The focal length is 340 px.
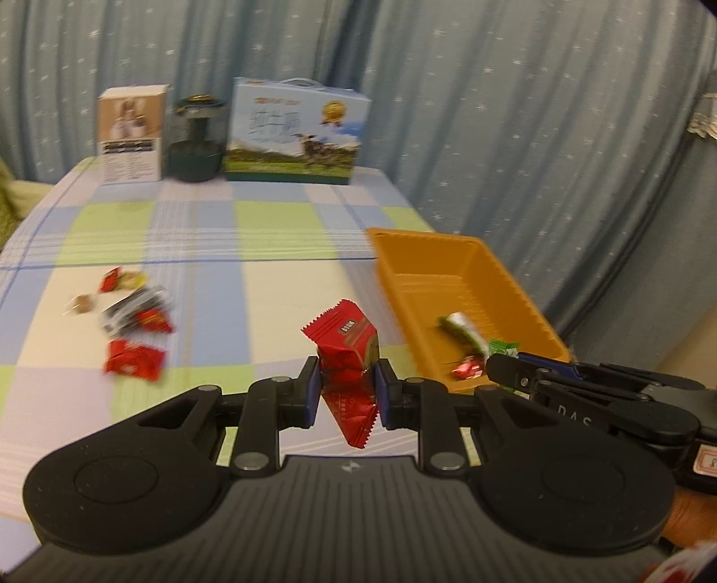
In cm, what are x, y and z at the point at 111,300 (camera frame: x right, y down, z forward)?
(-29.6, 2.1, 33.9)

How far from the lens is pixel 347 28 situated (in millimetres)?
686

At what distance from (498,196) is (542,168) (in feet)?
0.61

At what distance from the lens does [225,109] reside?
55.2 cm

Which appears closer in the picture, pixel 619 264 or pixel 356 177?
pixel 356 177

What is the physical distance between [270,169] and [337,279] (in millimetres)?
319

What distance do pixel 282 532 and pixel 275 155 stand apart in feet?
2.21

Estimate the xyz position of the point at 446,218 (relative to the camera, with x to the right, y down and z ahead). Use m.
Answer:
(0.300, -0.205, 1.011)

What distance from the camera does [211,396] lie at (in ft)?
0.29

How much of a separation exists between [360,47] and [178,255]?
0.69 metres

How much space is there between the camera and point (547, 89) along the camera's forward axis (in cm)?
74.9

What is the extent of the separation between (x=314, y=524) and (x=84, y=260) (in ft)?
1.64

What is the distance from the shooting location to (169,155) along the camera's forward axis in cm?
55.5

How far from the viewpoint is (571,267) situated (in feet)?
3.34

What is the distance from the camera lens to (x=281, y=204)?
602 millimetres

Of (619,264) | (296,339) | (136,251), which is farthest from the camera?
(619,264)

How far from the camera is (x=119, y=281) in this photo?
35.2cm

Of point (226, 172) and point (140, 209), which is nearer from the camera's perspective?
point (140, 209)

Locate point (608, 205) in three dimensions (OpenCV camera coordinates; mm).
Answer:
(865, -260, 854)

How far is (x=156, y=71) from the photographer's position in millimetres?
682

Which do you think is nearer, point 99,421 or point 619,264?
point 99,421

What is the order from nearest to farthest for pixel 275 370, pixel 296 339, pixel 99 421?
pixel 99 421 → pixel 275 370 → pixel 296 339

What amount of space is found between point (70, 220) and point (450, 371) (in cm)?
63.9
